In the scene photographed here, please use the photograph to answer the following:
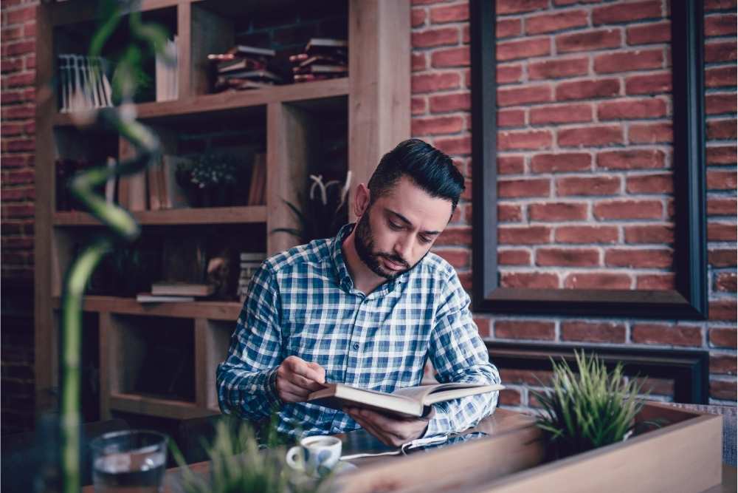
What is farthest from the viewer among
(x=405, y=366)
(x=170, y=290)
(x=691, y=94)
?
(x=170, y=290)

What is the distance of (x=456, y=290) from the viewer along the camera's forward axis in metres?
1.80

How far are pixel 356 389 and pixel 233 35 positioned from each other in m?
2.27

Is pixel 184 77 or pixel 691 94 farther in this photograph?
pixel 184 77

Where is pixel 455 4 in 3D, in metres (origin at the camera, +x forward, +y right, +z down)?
(2.47, 0.33, -0.93)

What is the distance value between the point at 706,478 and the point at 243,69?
2117 mm

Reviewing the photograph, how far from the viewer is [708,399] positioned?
2.12m

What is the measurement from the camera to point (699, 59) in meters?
2.11

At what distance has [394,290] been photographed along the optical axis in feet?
5.71

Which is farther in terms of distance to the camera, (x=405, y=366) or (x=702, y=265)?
(x=702, y=265)

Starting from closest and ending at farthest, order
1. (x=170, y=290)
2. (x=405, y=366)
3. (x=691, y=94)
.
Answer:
(x=405, y=366) < (x=691, y=94) < (x=170, y=290)

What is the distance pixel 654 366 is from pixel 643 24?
1167 mm

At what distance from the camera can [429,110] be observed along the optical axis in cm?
250

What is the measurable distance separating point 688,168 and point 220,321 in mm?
1824

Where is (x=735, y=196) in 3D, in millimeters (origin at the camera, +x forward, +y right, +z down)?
(2094, 1197, -164)

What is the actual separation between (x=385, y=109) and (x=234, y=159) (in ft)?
2.72

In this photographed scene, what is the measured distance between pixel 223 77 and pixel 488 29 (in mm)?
1065

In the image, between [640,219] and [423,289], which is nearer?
[423,289]

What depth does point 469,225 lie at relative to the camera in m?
2.44

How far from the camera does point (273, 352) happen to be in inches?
66.1

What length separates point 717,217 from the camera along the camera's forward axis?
6.95 feet

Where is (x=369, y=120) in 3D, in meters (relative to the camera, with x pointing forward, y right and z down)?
(2.29, 0.00, -0.45)

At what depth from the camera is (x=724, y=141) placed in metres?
2.11
